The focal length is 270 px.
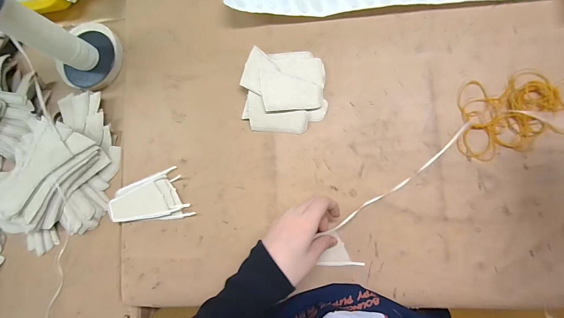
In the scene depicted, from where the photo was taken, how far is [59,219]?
441mm

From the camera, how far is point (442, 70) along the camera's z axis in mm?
365

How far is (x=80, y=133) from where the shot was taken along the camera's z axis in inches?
17.17

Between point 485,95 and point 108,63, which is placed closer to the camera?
point 485,95

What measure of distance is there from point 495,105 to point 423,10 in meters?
0.158

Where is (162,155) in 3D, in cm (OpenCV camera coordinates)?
(-17.8, -0.5, 41.1)

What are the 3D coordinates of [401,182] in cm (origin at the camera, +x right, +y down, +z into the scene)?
(15.6, 3.0, 35.9)

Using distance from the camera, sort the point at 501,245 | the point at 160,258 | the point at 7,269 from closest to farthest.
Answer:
the point at 501,245, the point at 160,258, the point at 7,269

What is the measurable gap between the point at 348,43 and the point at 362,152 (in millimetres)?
157

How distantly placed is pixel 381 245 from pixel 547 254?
7.48 inches

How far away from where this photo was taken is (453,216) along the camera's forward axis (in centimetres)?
34.6

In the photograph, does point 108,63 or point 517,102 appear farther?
point 108,63

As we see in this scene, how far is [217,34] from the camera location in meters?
0.418

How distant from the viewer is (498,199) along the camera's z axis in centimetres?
34.3

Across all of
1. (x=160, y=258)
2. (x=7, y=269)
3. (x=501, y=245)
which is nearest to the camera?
(x=501, y=245)

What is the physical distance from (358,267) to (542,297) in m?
0.209

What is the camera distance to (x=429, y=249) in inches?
13.60

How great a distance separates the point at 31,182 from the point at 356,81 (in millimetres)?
509

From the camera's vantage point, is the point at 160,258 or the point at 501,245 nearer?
the point at 501,245

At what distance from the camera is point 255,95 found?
38.5cm

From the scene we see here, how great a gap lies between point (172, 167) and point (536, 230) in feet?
1.578

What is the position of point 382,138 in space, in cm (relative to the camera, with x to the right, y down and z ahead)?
(13.5, -2.8, 37.0)

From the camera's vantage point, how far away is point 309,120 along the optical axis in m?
0.385
